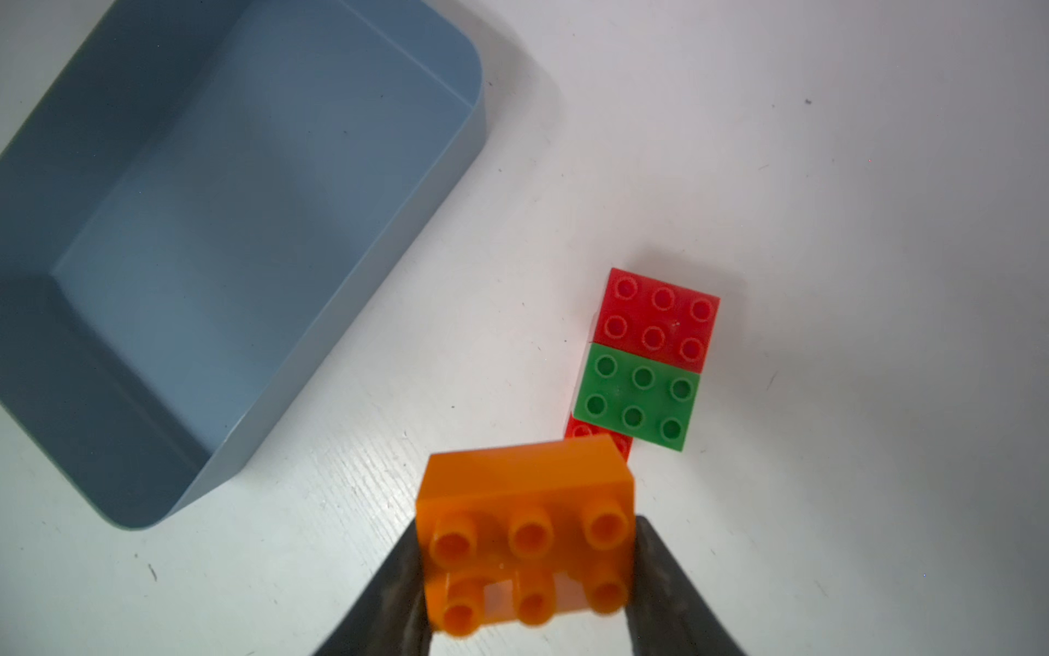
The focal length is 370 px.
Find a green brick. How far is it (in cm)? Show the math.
Pixel: (638, 394)
Edges: (582, 380), (690, 413)
Span in the image = √((690 - 582)² + (413 - 380)²) = 113 px
Real span ≈ 4.7 cm
Distance = focal length · real span / span in the image = 370 · 4.7 / 113 = 15.4 cm
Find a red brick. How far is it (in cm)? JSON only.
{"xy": [659, 316], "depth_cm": 16.3}
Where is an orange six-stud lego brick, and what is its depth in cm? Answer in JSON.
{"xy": [524, 511], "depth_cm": 7.1}
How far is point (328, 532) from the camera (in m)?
0.201
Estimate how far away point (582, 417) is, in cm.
16.1
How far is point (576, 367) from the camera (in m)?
0.196
